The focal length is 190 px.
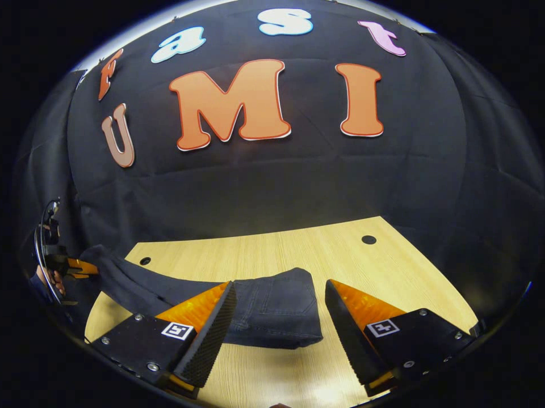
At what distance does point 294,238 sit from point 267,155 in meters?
0.320

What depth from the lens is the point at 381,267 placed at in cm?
39.8

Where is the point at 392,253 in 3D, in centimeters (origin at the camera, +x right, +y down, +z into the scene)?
(36.1, 16.5, 44.0)

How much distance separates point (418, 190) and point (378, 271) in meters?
0.446

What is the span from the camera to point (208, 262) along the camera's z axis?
539mm

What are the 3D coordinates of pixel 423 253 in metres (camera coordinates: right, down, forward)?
(0.715, 0.261, 0.606)

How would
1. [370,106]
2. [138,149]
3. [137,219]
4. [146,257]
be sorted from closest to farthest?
1. [370,106]
2. [138,149]
3. [146,257]
4. [137,219]

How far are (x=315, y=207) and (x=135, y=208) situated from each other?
75.1 cm

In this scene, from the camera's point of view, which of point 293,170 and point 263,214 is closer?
point 293,170

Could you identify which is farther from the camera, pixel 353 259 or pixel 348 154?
pixel 348 154

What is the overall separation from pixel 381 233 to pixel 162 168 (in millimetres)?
800

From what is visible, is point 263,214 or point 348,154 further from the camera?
point 263,214

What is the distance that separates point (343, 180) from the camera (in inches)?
22.30

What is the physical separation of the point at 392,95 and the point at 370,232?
55.4cm

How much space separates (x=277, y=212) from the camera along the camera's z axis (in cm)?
62.5

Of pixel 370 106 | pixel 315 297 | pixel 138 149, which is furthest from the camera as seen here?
pixel 138 149

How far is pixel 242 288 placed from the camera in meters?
0.388

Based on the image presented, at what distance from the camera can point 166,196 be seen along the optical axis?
0.584 metres

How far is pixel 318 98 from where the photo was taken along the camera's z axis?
424mm

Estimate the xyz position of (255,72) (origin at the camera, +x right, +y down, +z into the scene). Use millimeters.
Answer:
(-49, -415, 375)

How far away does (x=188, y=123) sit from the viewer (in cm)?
45.0

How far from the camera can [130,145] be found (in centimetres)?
47.4

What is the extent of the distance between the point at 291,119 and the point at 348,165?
0.803 feet
